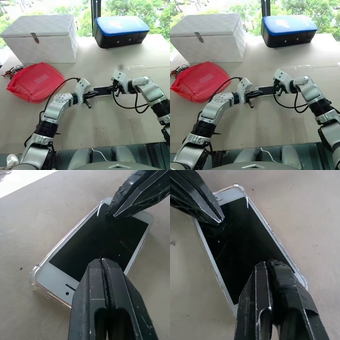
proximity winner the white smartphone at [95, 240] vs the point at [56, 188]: The white smartphone at [95, 240].
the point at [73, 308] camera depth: 6.2 cm.
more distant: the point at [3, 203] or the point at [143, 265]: The point at [3, 203].
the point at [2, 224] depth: 12.6 cm.
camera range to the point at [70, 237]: 12.6 cm.
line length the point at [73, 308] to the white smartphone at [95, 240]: 7.3 cm.
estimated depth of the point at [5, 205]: 14.0 cm.
